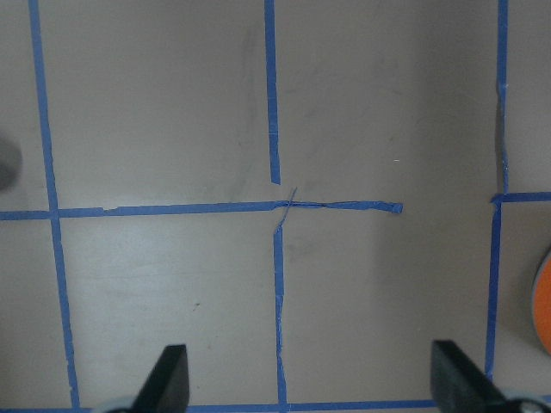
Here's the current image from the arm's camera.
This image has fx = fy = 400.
Pixel 485,25 and pixel 114,151: distance, in meters? No need to be exact. Return JSON.
Answer: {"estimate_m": 0.41}
Quick one: depth of pixel 485,25, in meters? No need to be exact. Return JSON.
Answer: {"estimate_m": 0.40}
Depth reading at pixel 84,126, in meters? No need to be exact. Return JSON.
Answer: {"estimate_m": 0.43}
Guess how far pixel 409,138 is from the lens. I need it in meters. No need to be exact. Return JSON.
Answer: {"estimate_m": 0.42}
Measure how far pixel 84,126 and pixel 258,172 are from each other. I need it in meters. No need to be exact. Return JSON.
Answer: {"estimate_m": 0.19}
How far away does pixel 180,180 sit from the point where this was shot, in meters? No need to be exact. Return JSON.
Answer: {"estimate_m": 0.43}
What's the 3D distance pixel 409,138 to pixel 188,237, in meters? No need to be exact. Return JSON.
Answer: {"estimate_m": 0.26}
